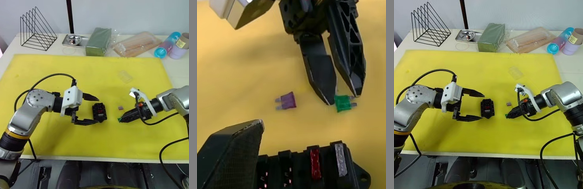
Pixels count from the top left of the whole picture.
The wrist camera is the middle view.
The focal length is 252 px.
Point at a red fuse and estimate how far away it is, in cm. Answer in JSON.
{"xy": [315, 163], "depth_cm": 14.7}
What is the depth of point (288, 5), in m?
0.224
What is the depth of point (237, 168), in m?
0.075
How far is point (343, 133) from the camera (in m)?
0.197
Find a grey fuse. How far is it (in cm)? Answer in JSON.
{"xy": [339, 158], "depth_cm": 14.7}
